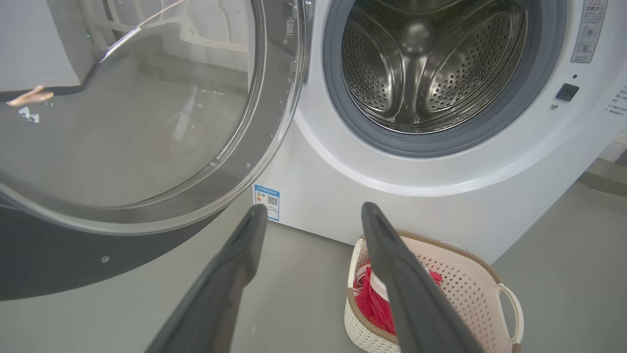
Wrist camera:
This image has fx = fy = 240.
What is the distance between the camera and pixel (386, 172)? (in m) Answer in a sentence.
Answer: It's about 0.506 meters away.
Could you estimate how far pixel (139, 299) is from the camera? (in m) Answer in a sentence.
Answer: Pixel (139, 299) sits about 0.491 meters away.
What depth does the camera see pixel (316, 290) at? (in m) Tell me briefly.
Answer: Roughly 0.549 meters.
